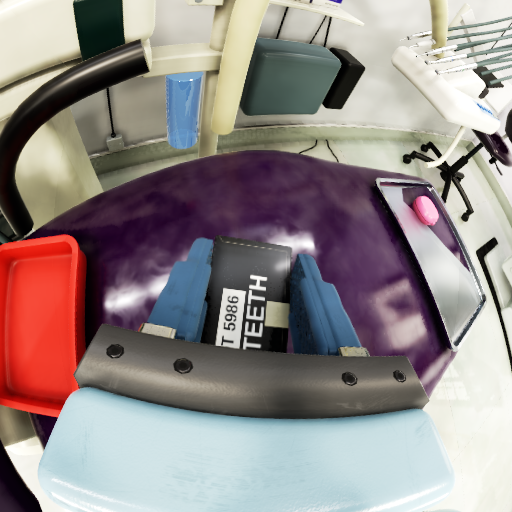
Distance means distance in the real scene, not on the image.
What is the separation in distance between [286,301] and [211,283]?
44 mm

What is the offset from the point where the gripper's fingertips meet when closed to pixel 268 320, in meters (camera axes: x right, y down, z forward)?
(0.009, 0.029, -0.013)

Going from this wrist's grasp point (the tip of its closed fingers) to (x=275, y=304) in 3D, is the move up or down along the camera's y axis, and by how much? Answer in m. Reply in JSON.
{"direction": "down", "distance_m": 0.021}

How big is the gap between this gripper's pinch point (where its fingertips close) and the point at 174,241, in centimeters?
17.8

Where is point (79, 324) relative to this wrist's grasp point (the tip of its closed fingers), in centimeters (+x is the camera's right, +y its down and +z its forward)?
(-20.0, 7.2, 8.9)

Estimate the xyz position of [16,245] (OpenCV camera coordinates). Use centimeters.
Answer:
(-31.4, -1.4, 23.7)

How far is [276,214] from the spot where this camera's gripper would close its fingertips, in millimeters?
189

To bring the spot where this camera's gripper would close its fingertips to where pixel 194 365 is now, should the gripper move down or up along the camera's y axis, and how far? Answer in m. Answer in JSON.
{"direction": "down", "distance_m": 0.020}

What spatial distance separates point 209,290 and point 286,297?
4.4 centimetres

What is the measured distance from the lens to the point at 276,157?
38.1 cm

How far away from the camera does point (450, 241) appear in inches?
20.85

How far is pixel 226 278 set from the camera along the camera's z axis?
0.483ft

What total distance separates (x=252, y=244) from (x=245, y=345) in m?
0.061

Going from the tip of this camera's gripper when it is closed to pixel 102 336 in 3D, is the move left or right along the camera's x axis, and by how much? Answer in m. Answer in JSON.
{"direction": "left", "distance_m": 0.038}

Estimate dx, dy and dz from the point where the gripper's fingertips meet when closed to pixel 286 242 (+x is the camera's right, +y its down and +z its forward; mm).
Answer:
(40, -23, 165)

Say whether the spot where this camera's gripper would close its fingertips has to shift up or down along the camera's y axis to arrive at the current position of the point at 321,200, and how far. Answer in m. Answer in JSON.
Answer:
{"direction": "up", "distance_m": 0.089}

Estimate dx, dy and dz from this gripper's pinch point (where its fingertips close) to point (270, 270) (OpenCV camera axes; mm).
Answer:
(11, 2, 0)

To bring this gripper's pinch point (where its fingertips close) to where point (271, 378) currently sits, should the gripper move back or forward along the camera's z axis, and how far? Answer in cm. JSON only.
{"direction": "back", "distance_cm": 9.5}

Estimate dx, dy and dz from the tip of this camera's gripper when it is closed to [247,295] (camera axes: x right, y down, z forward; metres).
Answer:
(-0.002, 0.016, -0.008)

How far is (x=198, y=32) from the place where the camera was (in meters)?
0.513
